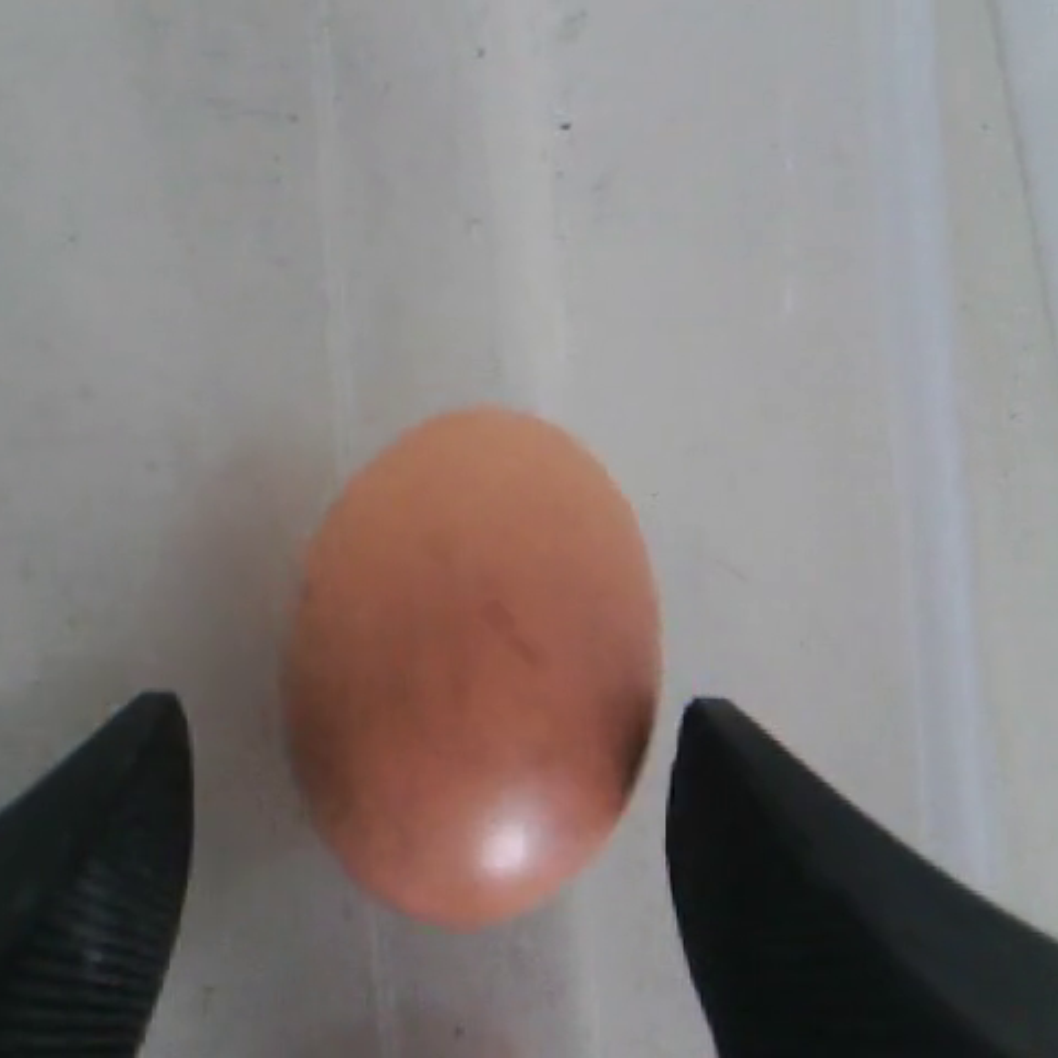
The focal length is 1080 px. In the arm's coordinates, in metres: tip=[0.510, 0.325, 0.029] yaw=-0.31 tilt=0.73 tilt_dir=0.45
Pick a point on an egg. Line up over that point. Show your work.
Egg: pixel (472, 660)
Where the gripper would land: (437, 772)
Error right in the picture ≈ -0.005 m, ignoring height (the point only appears right of the landing spot because of the viewpoint)
Error up in the picture ≈ 0.012 m
Picture right, in the arm's axes = (cos(yaw), sin(yaw)) = (cos(-0.31), sin(-0.31)) = (0.952, -0.305)
Picture up, in the arm's axes = (-sin(yaw), cos(yaw)) = (0.305, 0.952)
Move = error right × picture right + error up × picture up = -0.005 × (0.952, -0.305) + 0.012 × (0.305, 0.952) = (-0.001, 0.013) m
Goal = tip + move = (0.510, 0.325) + (-0.001, 0.013) = (0.509, 0.338) m
Distance to move = √((-0.001)² + 0.013²) = 0.013 m
Already lined up (within 0.02 m)? 0.013 < 0.02, so yes
